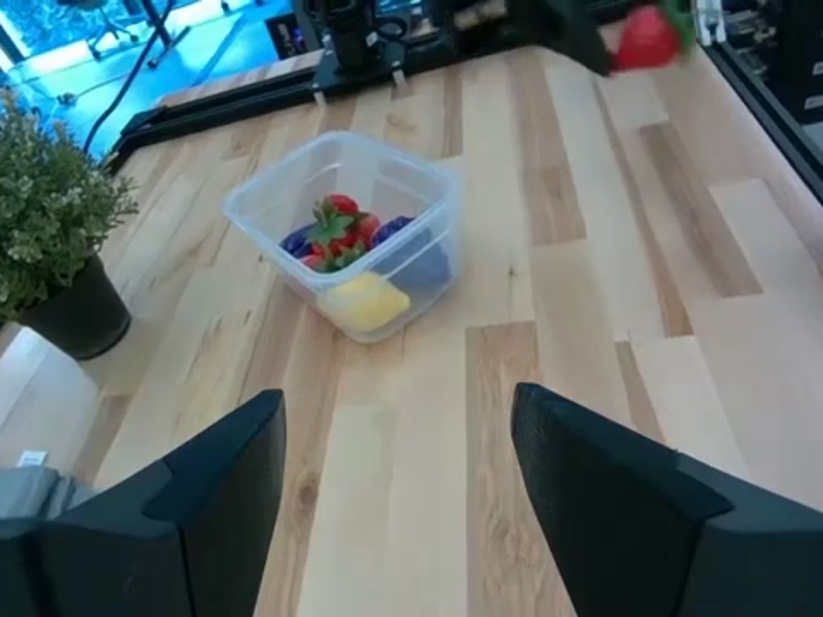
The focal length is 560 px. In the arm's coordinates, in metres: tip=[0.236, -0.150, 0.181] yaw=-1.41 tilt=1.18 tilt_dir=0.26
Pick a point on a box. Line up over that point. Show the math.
Box: pixel (371, 297)
Spot straight below the gripper: below the picture
Offset right in the picture ≈ -0.032 m
Offset up in the picture ≈ 0.207 m
Picture right, in the arm's axes = (cos(yaw), sin(yaw)) = (cos(-1.41), sin(-1.41)) = (0.160, -0.987)
Picture up, in the arm's axes = (-sin(yaw), cos(yaw)) = (0.987, 0.160)
Move = offset right × picture right + offset up × picture up = -0.032 × (0.160, -0.987) + 0.207 × (0.987, 0.160) = (0.199, 0.065) m
Target = tip + move = (0.236, -0.150) + (0.199, 0.065) = (0.435, -0.085) m
Length of the move = √(0.199² + 0.065²) = 0.209 m
Lined up before moving (within 0.02 m)? 0.209 ≥ 0.02, so no
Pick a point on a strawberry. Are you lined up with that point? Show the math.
Strawberry: pixel (657, 31)
Spot straight below the gripper: below the picture
Offset right in the picture ≈ 0.147 m
Offset up in the picture ≈ 0.241 m
Picture right, in the arm's axes = (cos(yaw), sin(yaw)) = (cos(-1.41), sin(-1.41)) = (0.160, -0.987)
Picture up, in the arm's axes = (-sin(yaw), cos(yaw)) = (0.987, 0.160)
Move = offset right × picture right + offset up × picture up = 0.147 × (0.160, -0.987) + 0.241 × (0.987, 0.160) = (0.261, -0.107) m
Target = tip + move = (0.236, -0.150) + (0.261, -0.107) = (0.497, -0.257) m
Length of the move = √(0.261² + (-0.107)²) = 0.282 m
Lined up (within 0.02 m)? 0.282 ≥ 0.02, so no
